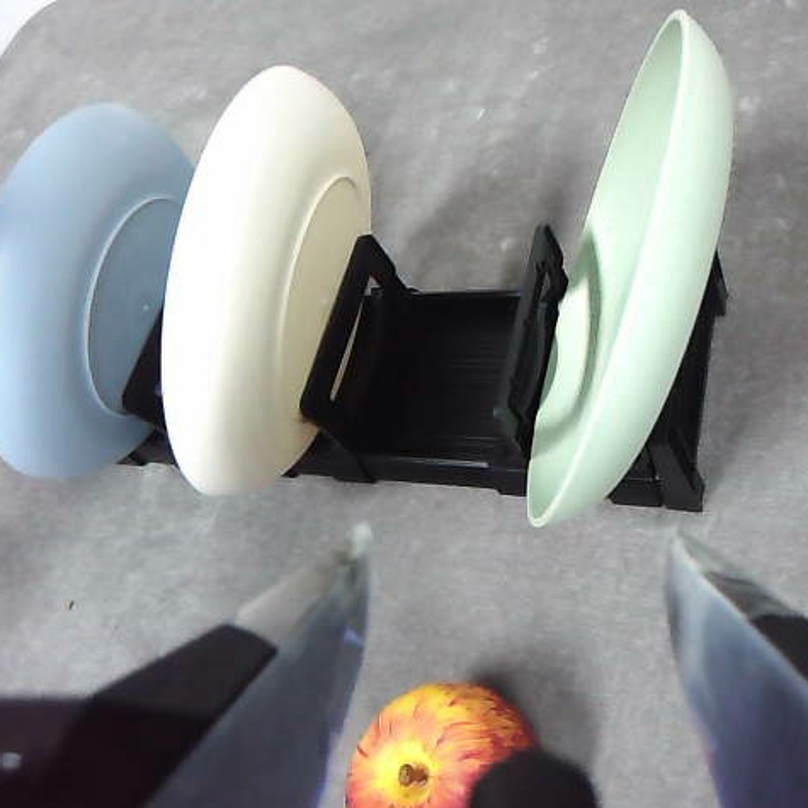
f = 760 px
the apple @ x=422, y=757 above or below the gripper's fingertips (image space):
below
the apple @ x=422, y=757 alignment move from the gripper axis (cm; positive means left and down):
[+3.5, +14.7]
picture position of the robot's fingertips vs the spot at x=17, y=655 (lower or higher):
higher
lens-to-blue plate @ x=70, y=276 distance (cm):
34.5
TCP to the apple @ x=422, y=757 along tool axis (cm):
9.8
